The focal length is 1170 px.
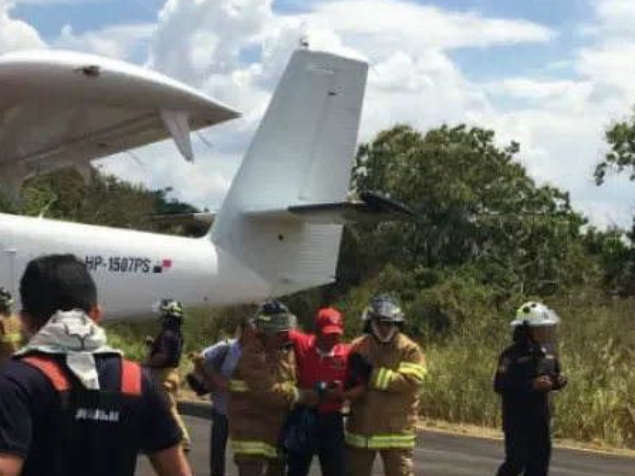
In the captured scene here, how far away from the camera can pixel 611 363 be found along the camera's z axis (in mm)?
17101

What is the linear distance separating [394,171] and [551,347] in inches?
1001

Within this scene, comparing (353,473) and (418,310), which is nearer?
(353,473)

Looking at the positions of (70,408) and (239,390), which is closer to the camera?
(70,408)

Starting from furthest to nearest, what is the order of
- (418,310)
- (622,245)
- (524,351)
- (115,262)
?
(622,245), (418,310), (115,262), (524,351)

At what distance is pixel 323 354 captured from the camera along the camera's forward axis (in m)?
8.45

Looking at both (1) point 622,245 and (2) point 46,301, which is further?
(1) point 622,245

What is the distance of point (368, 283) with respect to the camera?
31.6 meters

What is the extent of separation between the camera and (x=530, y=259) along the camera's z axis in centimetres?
3332

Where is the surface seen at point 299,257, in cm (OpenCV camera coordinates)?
(-30, 32, 1868)

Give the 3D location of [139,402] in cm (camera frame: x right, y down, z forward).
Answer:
(-54, 50, 355)

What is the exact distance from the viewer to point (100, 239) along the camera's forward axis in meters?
17.2

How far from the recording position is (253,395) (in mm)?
8224

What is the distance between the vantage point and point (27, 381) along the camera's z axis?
339 cm

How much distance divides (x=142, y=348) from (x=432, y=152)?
11.4m

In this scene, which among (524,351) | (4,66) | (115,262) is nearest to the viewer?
(4,66)

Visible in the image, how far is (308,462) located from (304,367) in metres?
0.68

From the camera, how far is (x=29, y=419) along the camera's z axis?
335cm

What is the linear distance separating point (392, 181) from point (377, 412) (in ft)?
88.8

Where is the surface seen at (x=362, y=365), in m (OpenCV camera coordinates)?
(0.32, 0.90, 8.25)

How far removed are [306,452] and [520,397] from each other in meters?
1.98

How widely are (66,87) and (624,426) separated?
10684mm

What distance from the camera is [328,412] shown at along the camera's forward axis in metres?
8.47
